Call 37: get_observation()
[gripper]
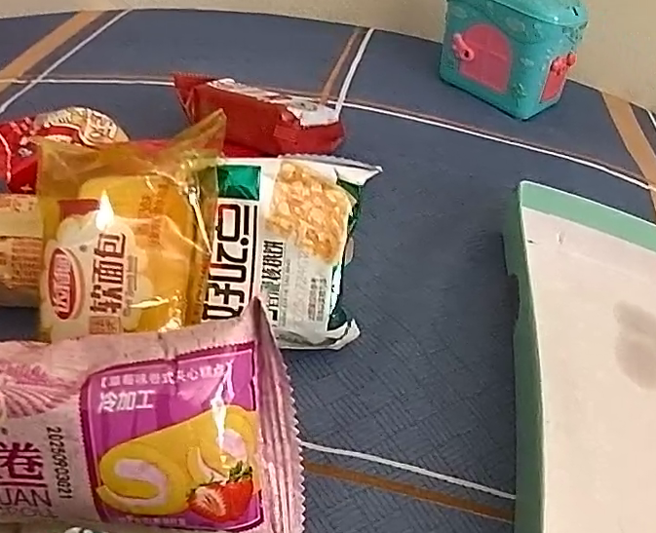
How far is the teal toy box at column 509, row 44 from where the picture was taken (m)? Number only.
0.354

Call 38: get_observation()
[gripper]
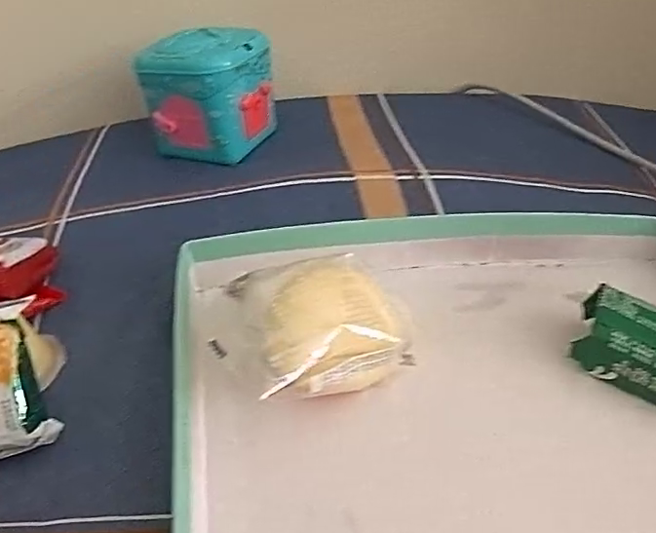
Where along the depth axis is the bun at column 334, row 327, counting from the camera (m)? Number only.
0.226

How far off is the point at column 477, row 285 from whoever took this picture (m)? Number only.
0.317

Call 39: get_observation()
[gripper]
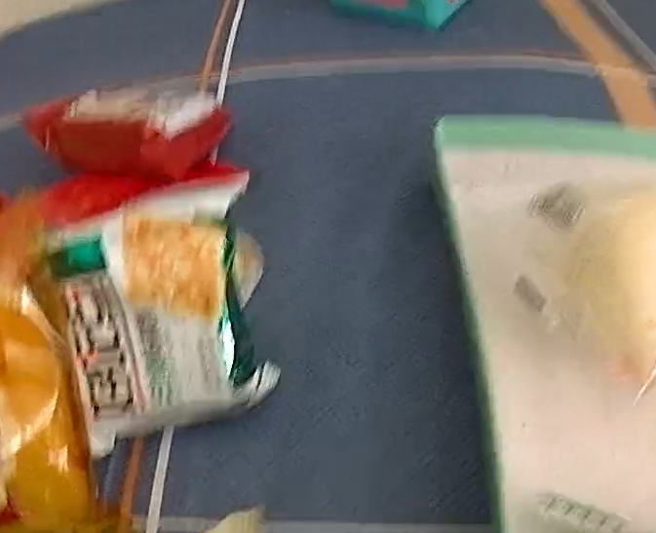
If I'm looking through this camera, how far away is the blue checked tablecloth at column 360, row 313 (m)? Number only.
0.201

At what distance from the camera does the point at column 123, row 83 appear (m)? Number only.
0.314

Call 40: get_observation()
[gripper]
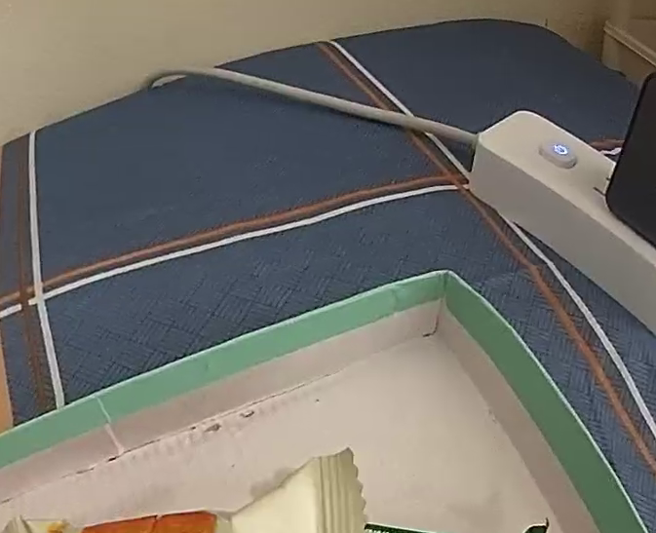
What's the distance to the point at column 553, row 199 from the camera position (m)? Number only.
0.242

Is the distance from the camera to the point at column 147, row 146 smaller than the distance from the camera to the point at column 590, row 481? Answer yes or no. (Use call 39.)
no

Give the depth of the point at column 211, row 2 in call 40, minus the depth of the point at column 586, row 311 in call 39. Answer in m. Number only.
0.192

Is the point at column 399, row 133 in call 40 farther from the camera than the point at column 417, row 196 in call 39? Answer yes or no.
yes

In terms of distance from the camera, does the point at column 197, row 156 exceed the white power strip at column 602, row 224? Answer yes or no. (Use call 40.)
yes

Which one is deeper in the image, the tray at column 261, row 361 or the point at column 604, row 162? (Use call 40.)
point at column 604, row 162

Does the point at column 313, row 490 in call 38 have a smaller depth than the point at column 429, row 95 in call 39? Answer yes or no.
yes

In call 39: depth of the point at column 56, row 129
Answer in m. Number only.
0.238

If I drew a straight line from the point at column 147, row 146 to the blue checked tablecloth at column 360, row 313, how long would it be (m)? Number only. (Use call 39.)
0.103

